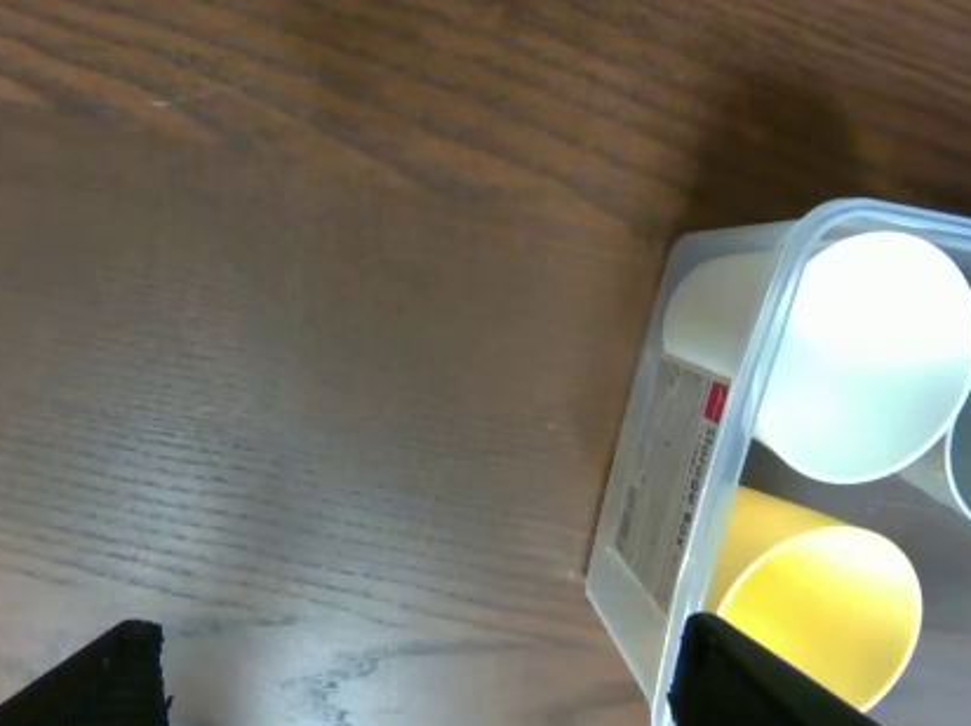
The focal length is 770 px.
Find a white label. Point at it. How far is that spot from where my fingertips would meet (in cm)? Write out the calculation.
Where the fingertips would meet: at (394, 657), depth ≈ 9.5 cm
White label: at (675, 431), depth ≈ 26.3 cm
Forward = object depth - fingertip depth = 26.3 - 9.5 = 16.8 cm
Right of the fingertips ≈ 9.5 cm
Down from the fingertips ≈ -1.9 cm
Total distance = √(forward² + right² + down²) = √(16.8² + 9.5² + (-1.9)²) = 19.4 cm
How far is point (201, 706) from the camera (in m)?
0.322
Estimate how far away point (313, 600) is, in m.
0.319
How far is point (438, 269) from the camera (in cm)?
29.6
